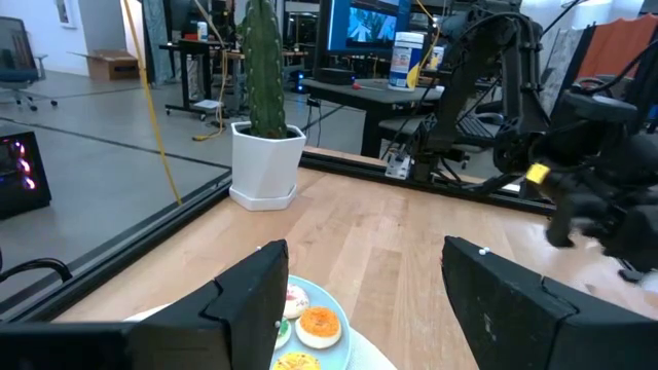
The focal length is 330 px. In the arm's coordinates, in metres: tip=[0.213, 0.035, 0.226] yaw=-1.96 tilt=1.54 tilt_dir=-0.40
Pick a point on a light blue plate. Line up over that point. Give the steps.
Light blue plate: pixel (321, 297)
Where the gripper would land: below the picture
Offset right in the picture ≈ 0.002 m
Offset up in the picture ≈ 0.229 m
Picture right, in the arm's axes = (cos(yaw), sin(yaw)) = (cos(-1.96), sin(-1.96)) = (-0.379, -0.925)
Picture up, in the arm's axes = (-sin(yaw), cos(yaw)) = (0.925, -0.379)
Move = offset right * picture right + offset up * picture up = 0.002 * (-0.379, -0.925) + 0.229 * (0.925, -0.379) = (0.211, -0.089) m
Target = tip + move = (0.213, 0.035) + (0.211, -0.089) = (0.424, -0.054) m
Length of the move = sqrt(0.211^2 + (-0.089)^2) = 0.229 m
Lined up before moving (within 0.02 m)? 0.229 >= 0.02, so no
